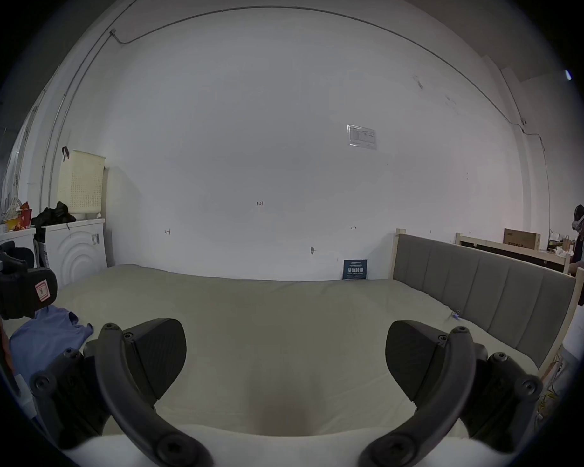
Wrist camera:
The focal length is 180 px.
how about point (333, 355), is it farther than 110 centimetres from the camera nope
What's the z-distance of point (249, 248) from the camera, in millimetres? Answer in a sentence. Point (249, 248) has a depth from the camera of 1096 millimetres.
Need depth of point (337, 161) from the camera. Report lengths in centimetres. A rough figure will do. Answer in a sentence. The depth of point (337, 161) is 109 centimetres.
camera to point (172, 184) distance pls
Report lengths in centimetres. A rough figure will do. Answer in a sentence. Seen from the camera, point (172, 184) lies at a depth of 101 centimetres.
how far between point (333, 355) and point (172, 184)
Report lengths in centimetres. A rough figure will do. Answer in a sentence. The estimated distance from point (172, 184) to point (333, 355) is 128 centimetres.
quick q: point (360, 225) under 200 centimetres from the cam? yep
